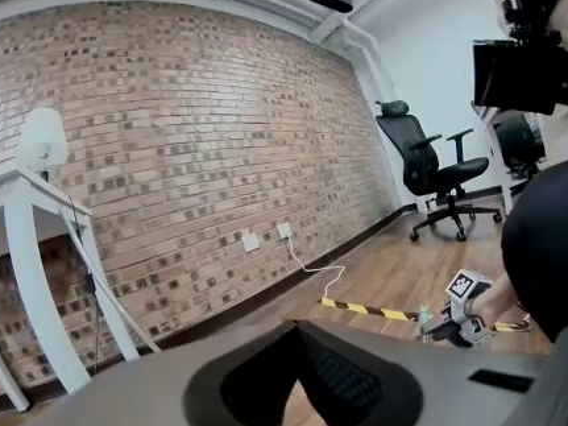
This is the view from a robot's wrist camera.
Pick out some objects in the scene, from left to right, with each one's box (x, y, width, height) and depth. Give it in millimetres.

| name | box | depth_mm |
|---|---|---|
| white wall socket | [241, 233, 19, 20] | 1123 |
| black office chair | [376, 100, 126, 141] | 1167 |

